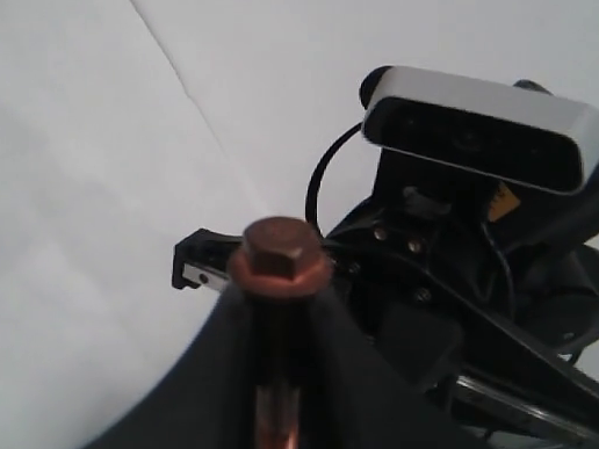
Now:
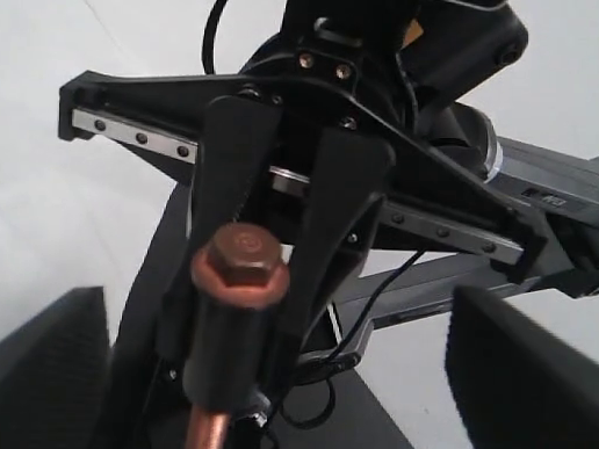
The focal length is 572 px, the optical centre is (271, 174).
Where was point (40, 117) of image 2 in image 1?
[155, 226]
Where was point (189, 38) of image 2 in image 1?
[294, 155]
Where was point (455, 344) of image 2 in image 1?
on the gripper
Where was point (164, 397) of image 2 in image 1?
out of view
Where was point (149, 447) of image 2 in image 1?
out of view
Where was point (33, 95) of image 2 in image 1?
[151, 205]
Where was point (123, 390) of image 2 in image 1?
out of view
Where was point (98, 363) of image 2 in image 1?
on the gripper
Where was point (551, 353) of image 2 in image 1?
on the gripper
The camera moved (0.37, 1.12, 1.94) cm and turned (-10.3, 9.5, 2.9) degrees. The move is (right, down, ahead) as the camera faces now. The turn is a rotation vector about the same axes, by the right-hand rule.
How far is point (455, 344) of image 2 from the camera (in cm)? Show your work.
Same point in image 1: it moves with the camera, so can't triangulate
Estimated depth: about 11.2 cm
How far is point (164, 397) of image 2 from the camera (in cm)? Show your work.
Same point in image 1: out of view, so can't triangulate
Estimated depth: about 50.0 cm
